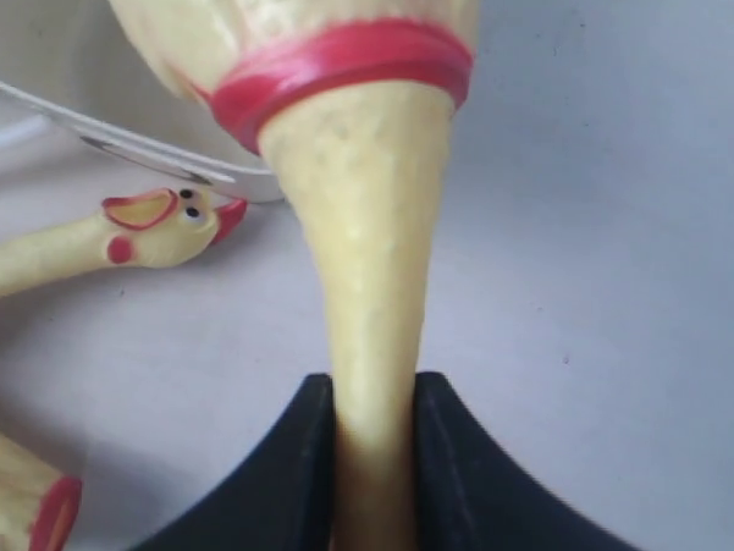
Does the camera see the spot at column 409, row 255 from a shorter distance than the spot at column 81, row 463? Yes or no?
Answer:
yes
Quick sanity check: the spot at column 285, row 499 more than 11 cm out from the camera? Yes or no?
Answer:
no
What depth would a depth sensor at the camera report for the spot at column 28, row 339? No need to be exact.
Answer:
33 cm
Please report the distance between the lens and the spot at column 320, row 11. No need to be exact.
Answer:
9 cm
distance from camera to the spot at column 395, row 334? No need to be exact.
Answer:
10 cm
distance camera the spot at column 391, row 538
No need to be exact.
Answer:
10 cm
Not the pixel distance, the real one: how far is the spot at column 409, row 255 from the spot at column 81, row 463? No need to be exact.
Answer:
31 cm
